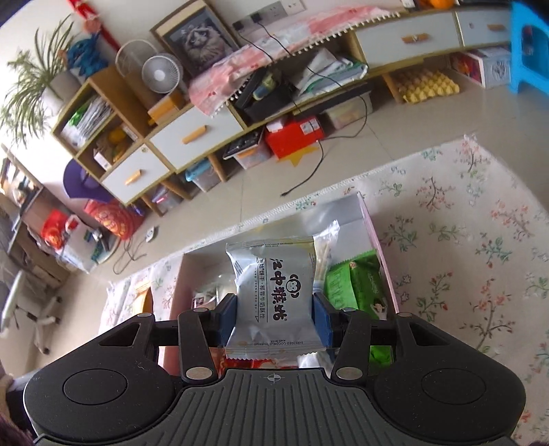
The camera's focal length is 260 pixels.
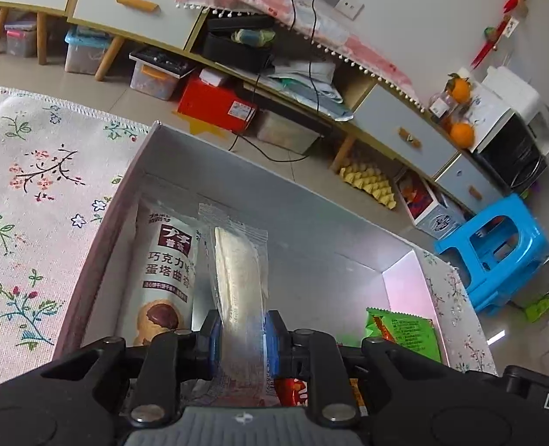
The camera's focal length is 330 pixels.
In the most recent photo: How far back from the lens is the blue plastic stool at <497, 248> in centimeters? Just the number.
134.8
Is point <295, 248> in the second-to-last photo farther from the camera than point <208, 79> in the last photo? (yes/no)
no
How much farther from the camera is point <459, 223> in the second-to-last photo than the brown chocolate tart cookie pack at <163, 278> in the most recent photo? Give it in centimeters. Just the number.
8.7
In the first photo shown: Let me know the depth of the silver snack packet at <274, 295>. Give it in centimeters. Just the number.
13.1
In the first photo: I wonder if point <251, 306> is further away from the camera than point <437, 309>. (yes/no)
no
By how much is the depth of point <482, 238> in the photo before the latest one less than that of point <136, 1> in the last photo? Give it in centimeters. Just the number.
45.4
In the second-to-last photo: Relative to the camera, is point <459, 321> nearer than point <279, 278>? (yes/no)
no
